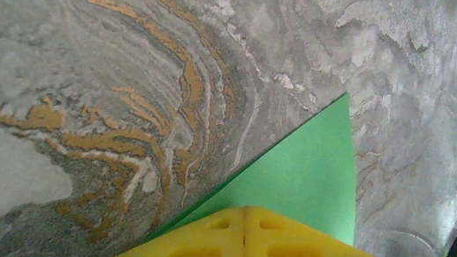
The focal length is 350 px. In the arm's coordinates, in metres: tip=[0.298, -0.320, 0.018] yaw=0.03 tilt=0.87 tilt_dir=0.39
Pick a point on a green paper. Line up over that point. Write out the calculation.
Green paper: at (301, 180)
Where the gripper would land: (229, 222)
Gap right in the image ≈ 0.034 m
Gap up in the image ≈ 0.002 m
Image right, in the arm's axes = (cos(yaw), sin(yaw)) = (cos(0.03), sin(0.03)) = (1.000, 0.030)
Image up, in the arm's axes = (-sin(yaw), cos(yaw)) = (-0.030, 1.000)
Move = gap right · image right + gap up · image up = 0.034 · (1.000, 0.030) + 0.002 · (-0.030, 1.000) = (0.034, 0.003) m
Target = tip + move = (0.298, -0.320) + (0.034, 0.003) = (0.332, -0.317) m
Length of the move = √(0.034² + 0.003²) = 0.034 m
Lined up before moving (within 0.02 m)? 0.034 ≥ 0.02, so no
